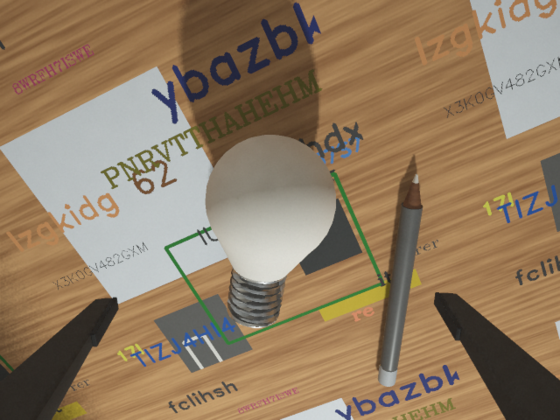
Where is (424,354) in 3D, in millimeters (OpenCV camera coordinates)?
(85, 85, 266)

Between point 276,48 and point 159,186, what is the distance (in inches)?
3.35

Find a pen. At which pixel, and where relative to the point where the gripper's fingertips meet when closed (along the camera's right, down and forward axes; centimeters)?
[400, 283], offset (6.3, 1.2, 10.2)

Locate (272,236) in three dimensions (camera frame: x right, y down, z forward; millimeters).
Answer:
(-3, 10, 170)

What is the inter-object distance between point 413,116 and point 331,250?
0.256 feet

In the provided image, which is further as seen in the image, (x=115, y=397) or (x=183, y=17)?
(x=115, y=397)

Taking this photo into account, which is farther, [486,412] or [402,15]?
[486,412]

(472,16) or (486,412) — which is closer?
(472,16)

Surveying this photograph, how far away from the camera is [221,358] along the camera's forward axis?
0.264 m

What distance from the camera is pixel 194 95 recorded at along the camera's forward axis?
0.202m

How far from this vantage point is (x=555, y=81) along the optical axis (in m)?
0.203

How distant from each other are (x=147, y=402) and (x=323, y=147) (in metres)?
0.190

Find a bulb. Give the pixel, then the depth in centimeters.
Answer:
(267,219), 16.7 centimeters

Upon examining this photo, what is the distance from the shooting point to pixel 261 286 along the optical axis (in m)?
0.197

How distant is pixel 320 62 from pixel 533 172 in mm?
118

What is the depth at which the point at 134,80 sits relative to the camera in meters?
0.199

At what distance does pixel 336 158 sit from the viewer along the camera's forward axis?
0.216 metres

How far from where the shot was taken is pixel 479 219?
23.0 centimetres

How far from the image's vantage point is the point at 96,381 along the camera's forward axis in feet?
0.883
